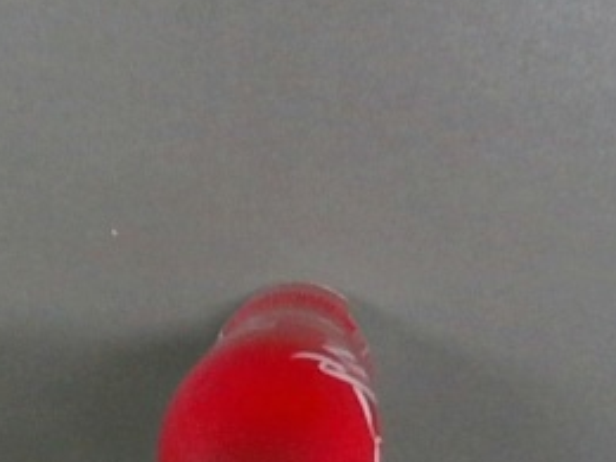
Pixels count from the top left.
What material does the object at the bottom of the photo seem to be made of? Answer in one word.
plastic
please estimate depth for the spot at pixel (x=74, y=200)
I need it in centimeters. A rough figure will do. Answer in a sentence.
The spot at pixel (x=74, y=200) appears at a camera distance of 32 cm.
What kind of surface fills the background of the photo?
plain grey surface
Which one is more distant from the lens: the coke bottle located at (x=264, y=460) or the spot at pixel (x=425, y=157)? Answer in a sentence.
From the camera's viewpoint, the farther of the coke bottle located at (x=264, y=460) and the spot at pixel (x=425, y=157) is the spot at pixel (x=425, y=157).
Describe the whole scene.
A rounded red object, which looks like a bottle with white script lettering on its side, rises into view at the bottom of the photo. It is seen from above against a plain grey surface, with soft shadows on either side. The rest of the surface is empty apart from a tiny pale speck on the left.
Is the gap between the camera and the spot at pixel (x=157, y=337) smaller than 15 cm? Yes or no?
no
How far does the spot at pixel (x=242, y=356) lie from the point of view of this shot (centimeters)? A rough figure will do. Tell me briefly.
The spot at pixel (x=242, y=356) sits 21 cm from the camera.
